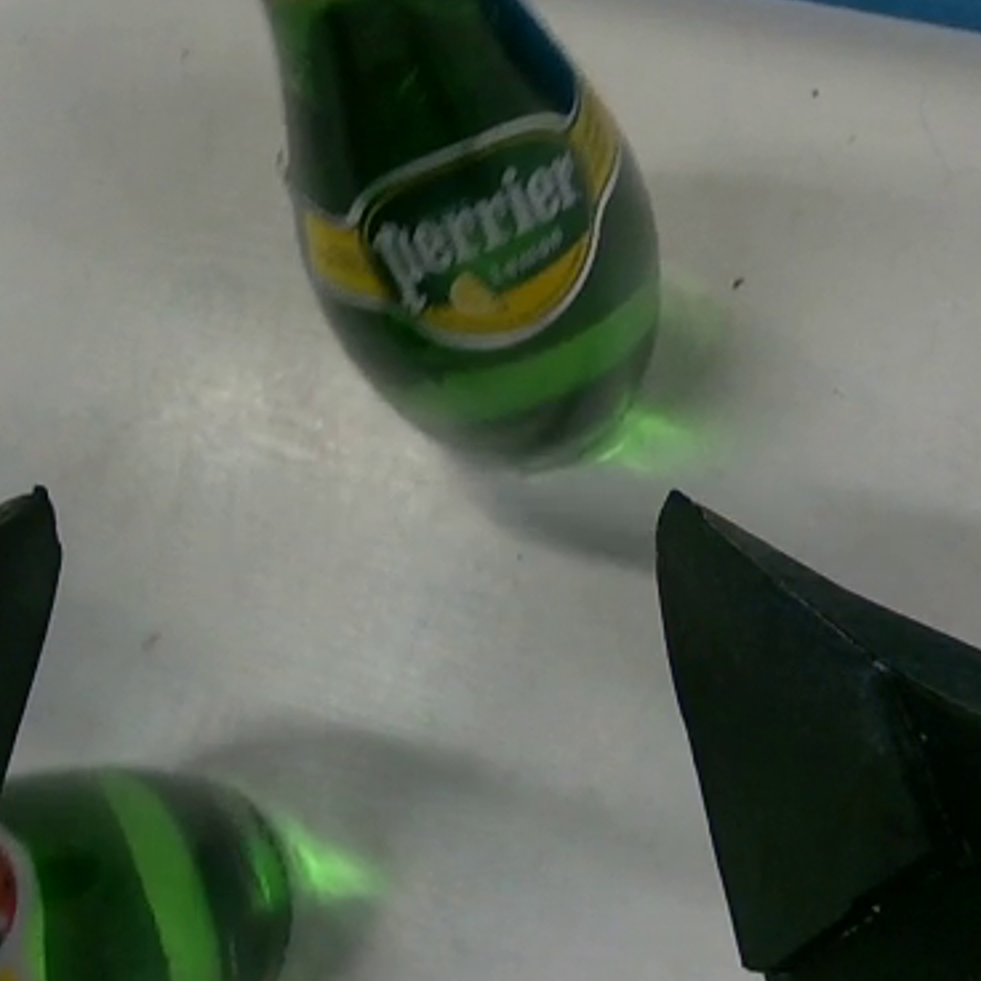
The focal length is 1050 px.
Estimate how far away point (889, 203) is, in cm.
26.1
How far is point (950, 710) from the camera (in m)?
0.074
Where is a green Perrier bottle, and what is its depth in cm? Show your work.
Position in the image: (478, 241)
Opposite edges: (290, 139), (561, 49)
Size in pixels = √((561 − 290)² + (139 − 49)²) = 286 px
Actual size ≈ 4.0 cm
Distance from the camera = focal length × actual size / size in pixels = 1050 × 4.0 / 286 = 14.7 cm
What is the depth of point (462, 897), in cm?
24.2
